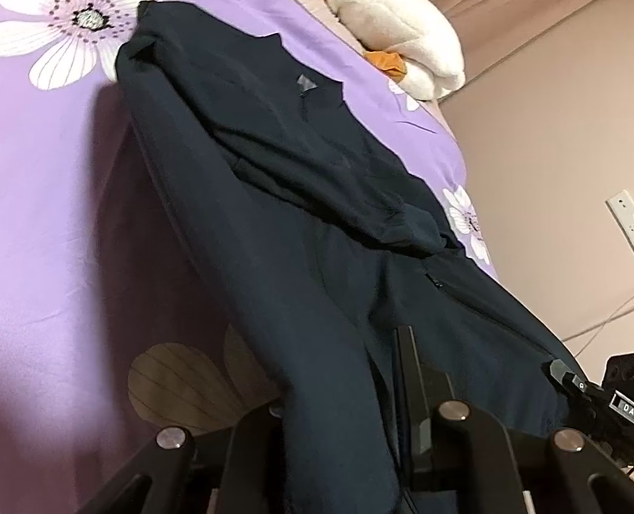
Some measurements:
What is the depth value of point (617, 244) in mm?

899 millimetres

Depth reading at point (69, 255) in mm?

195 millimetres

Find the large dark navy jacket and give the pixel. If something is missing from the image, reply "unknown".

(282, 188)

